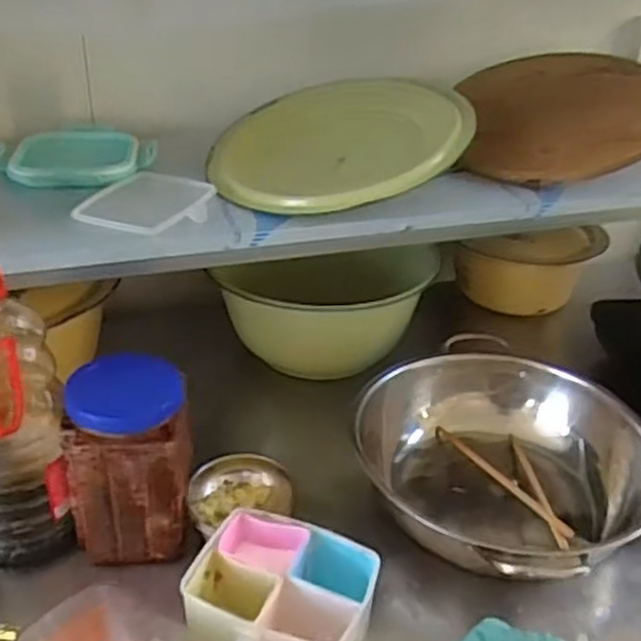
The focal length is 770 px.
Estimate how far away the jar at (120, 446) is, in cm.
73.8
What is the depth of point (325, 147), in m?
0.907
